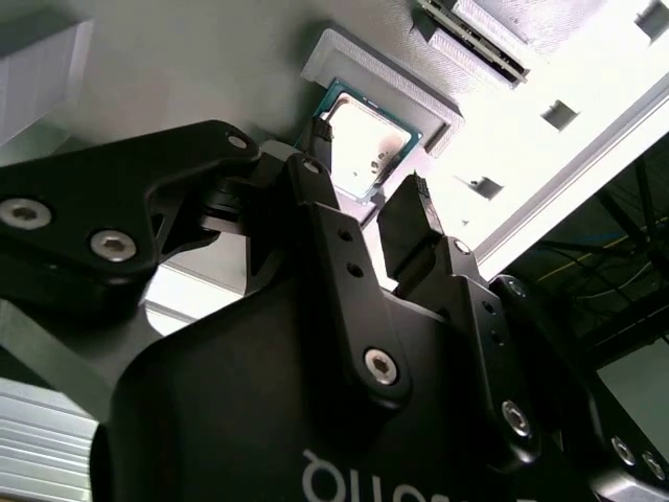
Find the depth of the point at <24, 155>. ~17 centimeters.
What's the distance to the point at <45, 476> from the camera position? ~41 centimeters.
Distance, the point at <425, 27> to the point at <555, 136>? ~8 centimeters.
